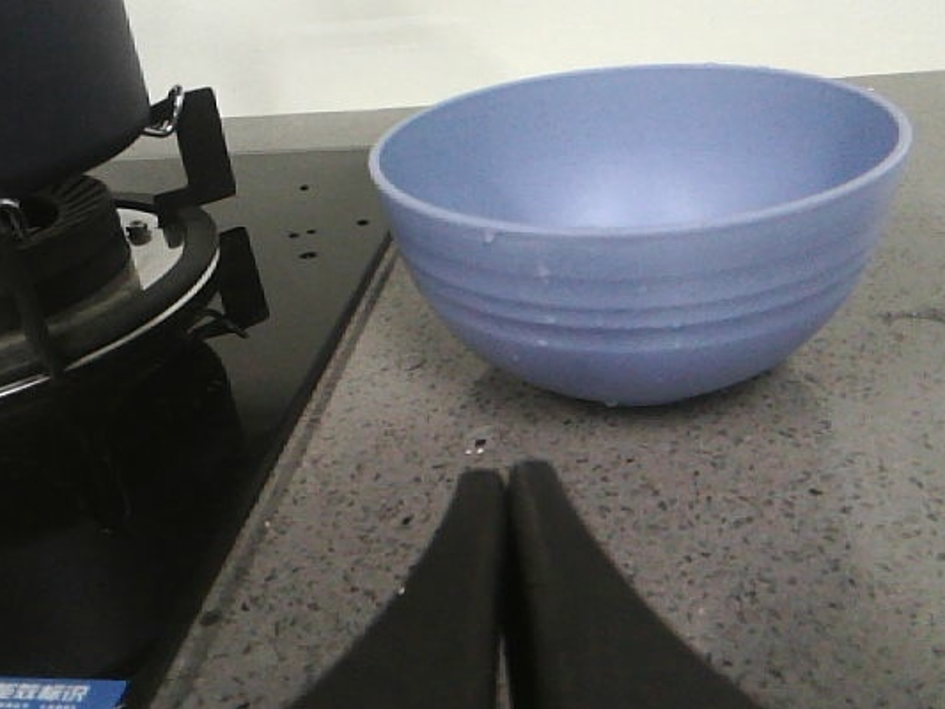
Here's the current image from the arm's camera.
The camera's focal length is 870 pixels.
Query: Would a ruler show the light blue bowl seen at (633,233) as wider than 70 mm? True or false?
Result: true
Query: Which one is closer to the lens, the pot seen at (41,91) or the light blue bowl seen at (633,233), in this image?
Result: the light blue bowl
